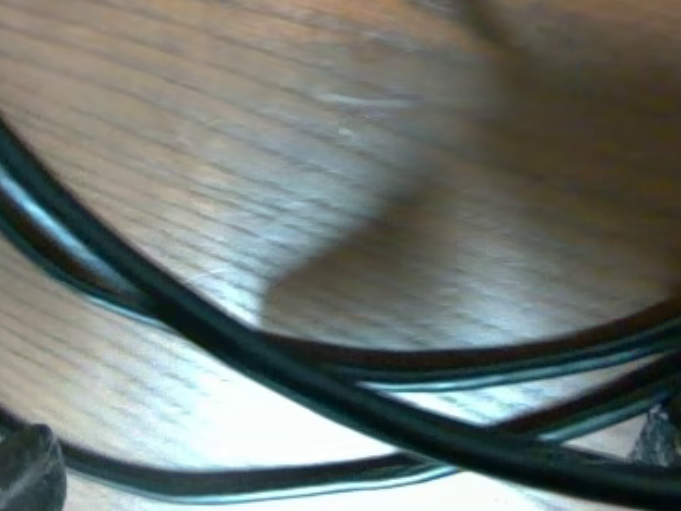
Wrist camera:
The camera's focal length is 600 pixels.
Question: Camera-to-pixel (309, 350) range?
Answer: roughly 4.7 inches

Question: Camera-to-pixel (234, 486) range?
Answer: roughly 5.3 inches

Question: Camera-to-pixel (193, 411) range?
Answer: roughly 5.3 inches

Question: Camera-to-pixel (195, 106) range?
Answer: roughly 4.7 inches

